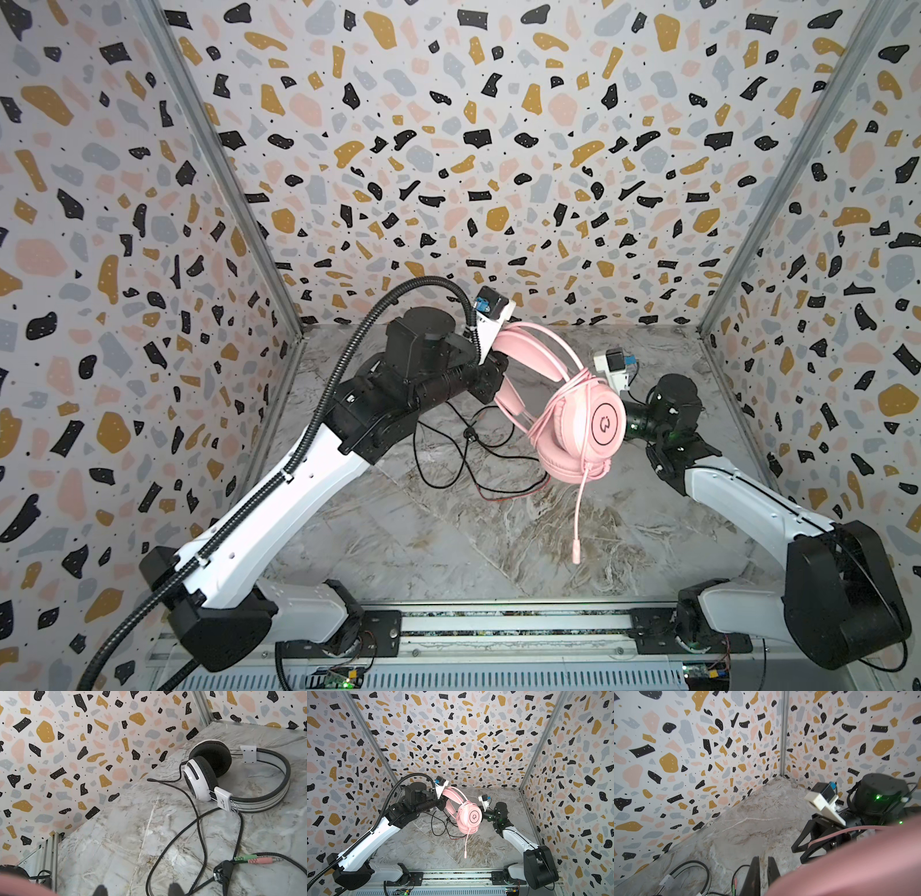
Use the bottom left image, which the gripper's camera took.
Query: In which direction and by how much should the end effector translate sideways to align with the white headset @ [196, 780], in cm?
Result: right: 13.2 cm
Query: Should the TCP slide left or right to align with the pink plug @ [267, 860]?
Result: right
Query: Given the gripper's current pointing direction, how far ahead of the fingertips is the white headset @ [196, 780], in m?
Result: 0.339 m
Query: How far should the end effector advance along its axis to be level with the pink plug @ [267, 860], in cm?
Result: 17.3 cm
